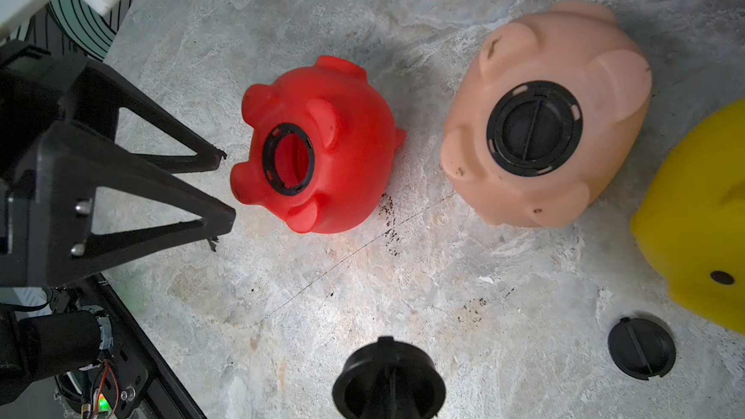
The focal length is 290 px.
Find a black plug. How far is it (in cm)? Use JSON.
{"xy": [357, 363], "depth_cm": 8.8}
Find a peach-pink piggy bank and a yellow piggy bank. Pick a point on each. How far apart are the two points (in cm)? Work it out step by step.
Peach-pink piggy bank: at (543, 140), depth ≈ 14.7 cm
Yellow piggy bank: at (721, 219), depth ≈ 12.8 cm
Offset across the image ≈ 7.9 cm
Depth offset = 14.7 − 12.8 = 1.9 cm
Total distance = √(offset across the image² + depth offset²) = √(7.9² + 1.9²) = 8.1 cm
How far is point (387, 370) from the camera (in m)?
0.089
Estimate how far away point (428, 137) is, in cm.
25.9
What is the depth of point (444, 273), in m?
0.244
